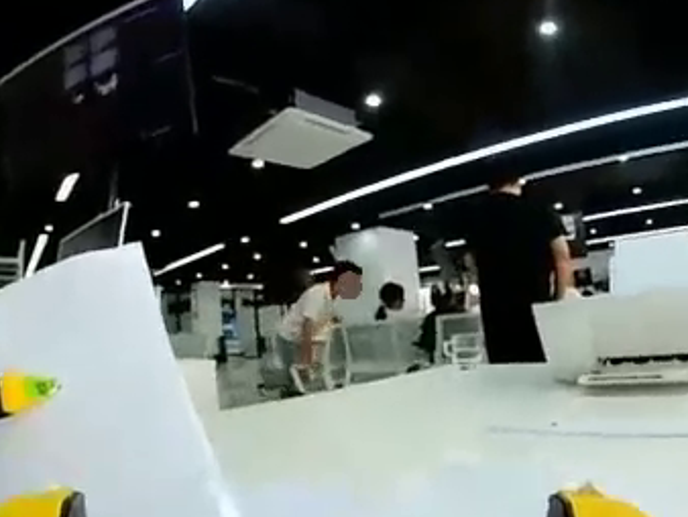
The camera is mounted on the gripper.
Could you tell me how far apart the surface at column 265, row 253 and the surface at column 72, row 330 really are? 4.863 metres
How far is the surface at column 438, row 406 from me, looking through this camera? 0.621 metres
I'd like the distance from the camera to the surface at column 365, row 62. 2.979 metres
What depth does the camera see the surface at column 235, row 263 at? 5.049 metres
